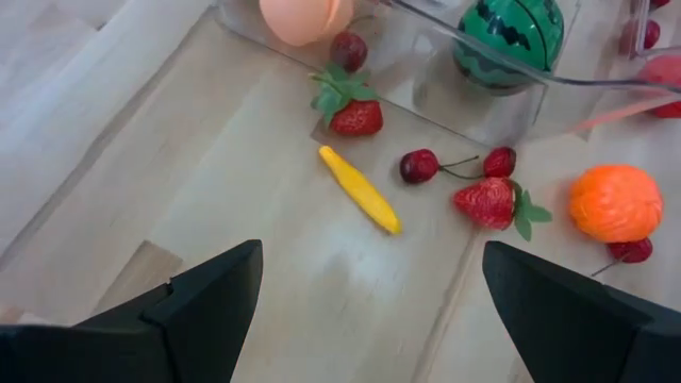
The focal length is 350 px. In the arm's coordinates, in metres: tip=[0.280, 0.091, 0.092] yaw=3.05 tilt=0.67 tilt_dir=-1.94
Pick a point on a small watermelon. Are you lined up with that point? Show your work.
Small watermelon: pixel (516, 26)
Spot straight below the gripper: (328, 273)
Offset right in the image ≈ 0.090 m
Offset up in the image ≈ 0.128 m
Image right, in the arm's axes = (cos(yaw), sin(yaw)) = (cos(3.05), sin(3.05)) = (-0.996, 0.091)
Image up, in the arm's axes = (-sin(yaw), cos(yaw)) = (-0.091, -0.996)
Move = offset right × image right + offset up × image up = 0.090 × (-0.996, 0.091) + 0.128 × (-0.091, -0.996) = (-0.101, -0.119) m
New position = tip + move = (0.280, 0.091) + (-0.101, -0.119) = (0.179, -0.028) m
Length of the move = √((-0.101)² + (-0.119)²) = 0.156 m
Lined up (within 0.02 m)? 0.156 ≥ 0.02, so no
